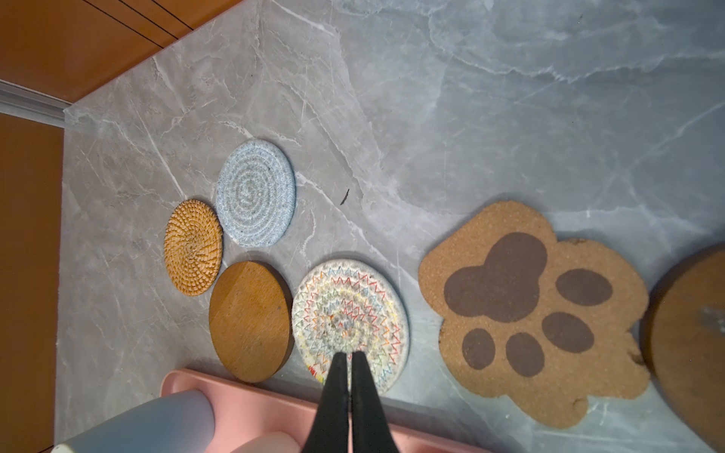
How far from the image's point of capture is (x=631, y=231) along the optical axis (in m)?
0.143

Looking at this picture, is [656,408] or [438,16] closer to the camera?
[656,408]

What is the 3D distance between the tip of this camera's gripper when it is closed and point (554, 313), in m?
0.134

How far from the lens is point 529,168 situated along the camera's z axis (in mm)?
166

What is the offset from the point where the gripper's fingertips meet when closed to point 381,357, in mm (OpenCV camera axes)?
(23, 49, 101)

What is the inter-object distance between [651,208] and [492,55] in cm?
12.7

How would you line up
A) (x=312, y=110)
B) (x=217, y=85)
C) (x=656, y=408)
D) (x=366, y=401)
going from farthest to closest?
(x=217, y=85) > (x=312, y=110) > (x=656, y=408) > (x=366, y=401)

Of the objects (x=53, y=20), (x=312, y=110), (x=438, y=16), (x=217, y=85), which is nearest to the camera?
(x=438, y=16)

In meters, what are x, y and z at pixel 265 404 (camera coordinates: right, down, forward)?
(-0.085, 0.167, 0.244)

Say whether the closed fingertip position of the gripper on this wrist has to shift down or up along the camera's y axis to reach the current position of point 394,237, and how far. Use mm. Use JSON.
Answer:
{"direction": "up", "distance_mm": 37}

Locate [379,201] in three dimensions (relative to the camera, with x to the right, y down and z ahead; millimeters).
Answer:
(21, -13, 209)

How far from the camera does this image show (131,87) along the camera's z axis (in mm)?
389

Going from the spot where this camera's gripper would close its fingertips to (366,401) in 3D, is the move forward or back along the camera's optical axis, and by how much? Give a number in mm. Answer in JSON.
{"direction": "back", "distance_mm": 25}

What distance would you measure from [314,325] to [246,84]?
25.0 cm

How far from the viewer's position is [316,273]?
22.2 centimetres

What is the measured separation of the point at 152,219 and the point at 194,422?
24.2 cm

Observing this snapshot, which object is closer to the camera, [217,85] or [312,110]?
[312,110]

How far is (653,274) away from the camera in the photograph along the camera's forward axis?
0.139 metres

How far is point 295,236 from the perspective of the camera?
0.245 m

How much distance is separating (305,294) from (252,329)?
69 millimetres

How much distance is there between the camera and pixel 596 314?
14.4cm

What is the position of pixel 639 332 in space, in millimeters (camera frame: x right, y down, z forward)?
(156, 58, 139)

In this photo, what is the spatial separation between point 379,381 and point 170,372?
0.835 feet

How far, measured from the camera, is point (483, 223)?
0.558 ft

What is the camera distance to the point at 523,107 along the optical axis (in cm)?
16.8

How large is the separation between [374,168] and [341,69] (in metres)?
0.093

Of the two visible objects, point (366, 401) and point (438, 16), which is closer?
point (366, 401)
